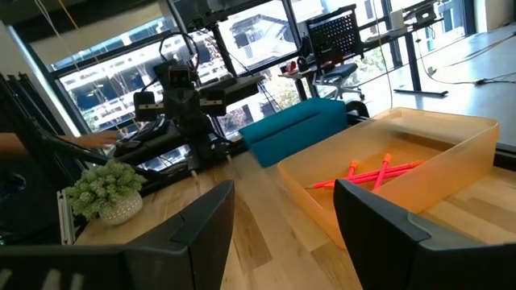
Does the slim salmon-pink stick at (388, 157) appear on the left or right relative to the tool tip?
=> right
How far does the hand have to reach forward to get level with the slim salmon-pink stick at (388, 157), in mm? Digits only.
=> 297
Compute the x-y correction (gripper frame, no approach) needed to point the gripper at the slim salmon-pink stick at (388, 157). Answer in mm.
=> right: 192; down: 111
